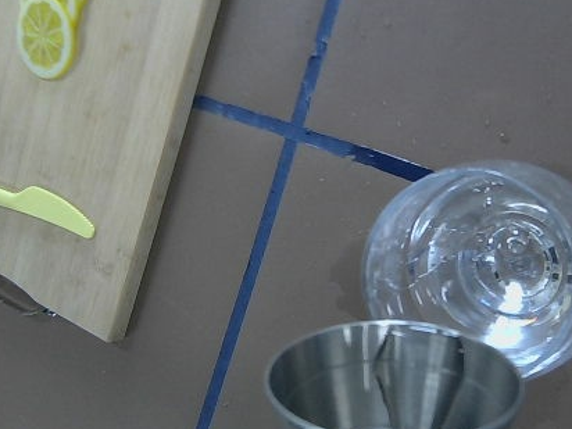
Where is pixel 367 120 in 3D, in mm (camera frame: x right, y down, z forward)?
(51, -59, 406)

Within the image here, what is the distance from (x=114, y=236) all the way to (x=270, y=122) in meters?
0.144

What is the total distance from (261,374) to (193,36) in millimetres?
234

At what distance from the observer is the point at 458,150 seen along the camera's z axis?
37.8 centimetres

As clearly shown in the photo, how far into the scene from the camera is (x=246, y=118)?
0.449m

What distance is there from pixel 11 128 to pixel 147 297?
17.7 centimetres

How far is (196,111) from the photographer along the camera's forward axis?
0.468m

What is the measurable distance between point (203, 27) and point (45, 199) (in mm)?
180

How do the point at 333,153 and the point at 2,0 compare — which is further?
the point at 2,0

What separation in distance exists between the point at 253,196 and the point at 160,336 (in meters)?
0.129

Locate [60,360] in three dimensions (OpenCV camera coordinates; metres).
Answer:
(-0.180, 0.117, 0.528)

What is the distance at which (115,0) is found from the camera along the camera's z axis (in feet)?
1.586

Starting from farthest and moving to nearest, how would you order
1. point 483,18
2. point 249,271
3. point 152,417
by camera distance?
point 152,417
point 249,271
point 483,18

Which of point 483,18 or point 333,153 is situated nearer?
point 483,18

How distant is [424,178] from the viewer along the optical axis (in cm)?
35.7

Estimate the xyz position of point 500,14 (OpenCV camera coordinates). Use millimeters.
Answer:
(123, -114, 368)

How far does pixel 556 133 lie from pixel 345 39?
0.144 metres

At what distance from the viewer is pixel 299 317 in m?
0.426

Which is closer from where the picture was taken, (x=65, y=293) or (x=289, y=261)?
(x=289, y=261)

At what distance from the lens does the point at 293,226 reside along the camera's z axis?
1.409ft

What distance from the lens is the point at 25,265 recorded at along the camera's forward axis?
1.716 ft

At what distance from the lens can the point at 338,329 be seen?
213mm

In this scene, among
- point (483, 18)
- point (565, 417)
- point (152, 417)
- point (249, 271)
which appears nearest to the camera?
point (565, 417)
